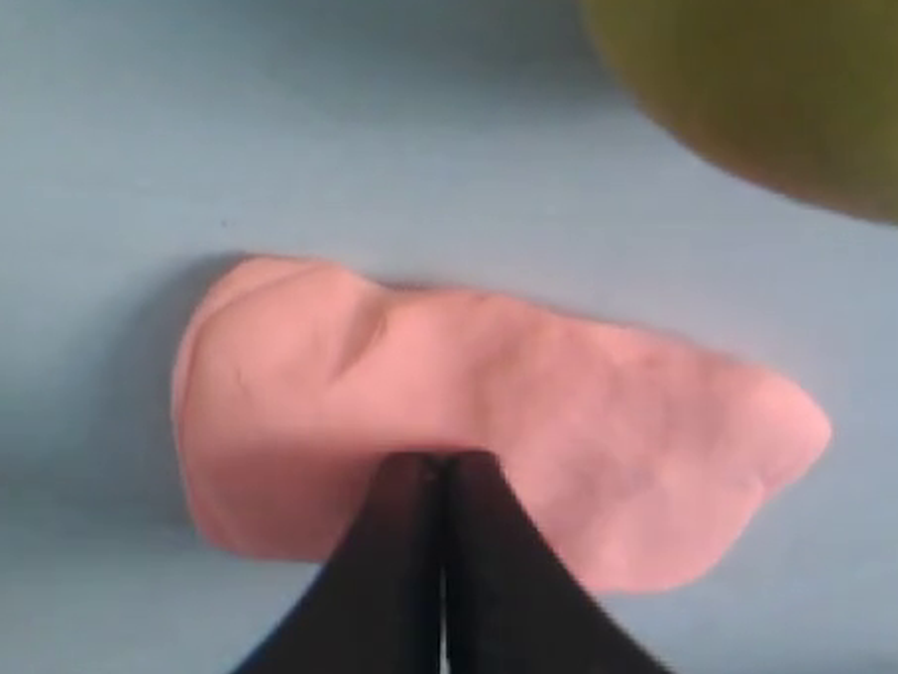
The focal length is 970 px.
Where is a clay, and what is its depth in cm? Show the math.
Position in the image: (645, 443)
Endpoints: (173, 398), (814, 460)
Apparent span = √((814 - 173)² + (460 - 398)²) = 644 px
Actual span ≈ 8.1 cm
Depth = focal length × actual span / apparent span = 970 × 8.1 / 644 = 12.2 cm
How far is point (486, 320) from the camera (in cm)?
11.9
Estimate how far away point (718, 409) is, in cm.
12.2
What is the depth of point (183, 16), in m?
0.114
